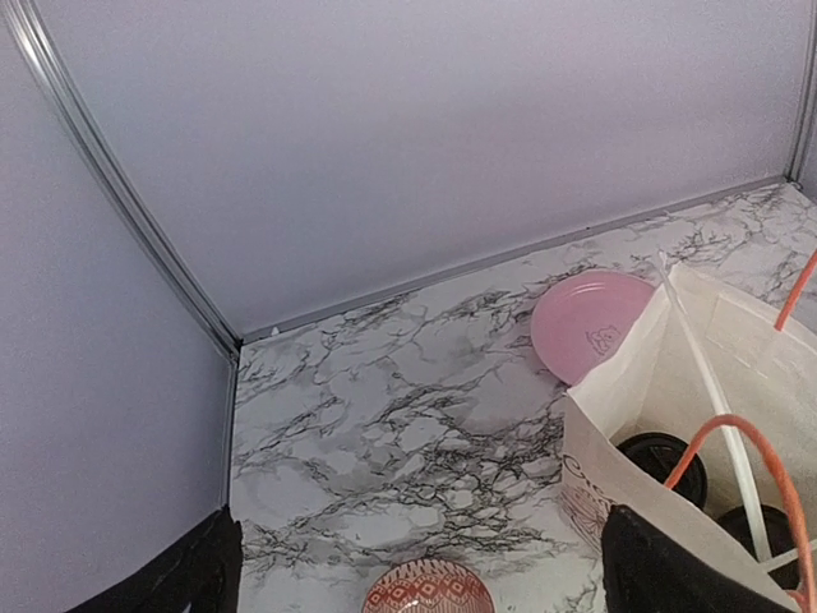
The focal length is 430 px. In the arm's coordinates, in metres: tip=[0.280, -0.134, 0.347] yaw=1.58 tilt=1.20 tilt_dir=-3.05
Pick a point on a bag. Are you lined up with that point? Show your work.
Bag: at (647, 388)
Where the gripper would land if lowered vertically: below the picture
Offset right in the picture ≈ 0.136 m
Offset up in the picture ≈ 0.132 m
Picture right, in the arm's axes = (cos(yaw), sin(yaw)) = (cos(1.58), sin(1.58)) = (-0.009, 1.000)
Picture up, in the arm's axes = (-sin(yaw), cos(yaw)) = (-1.000, -0.009)
Move = offset right * picture right + offset up * picture up = 0.136 * (-0.009, 1.000) + 0.132 * (-1.000, -0.009) = (-0.133, 0.135) m
New position = tip + move = (0.280, -0.134) + (-0.133, 0.135) = (0.147, 0.001) m
Distance to move = sqrt((-0.133)^2 + 0.135^2) = 0.190 m
Lined up (within 0.02 m)? 0.190 >= 0.02, so no
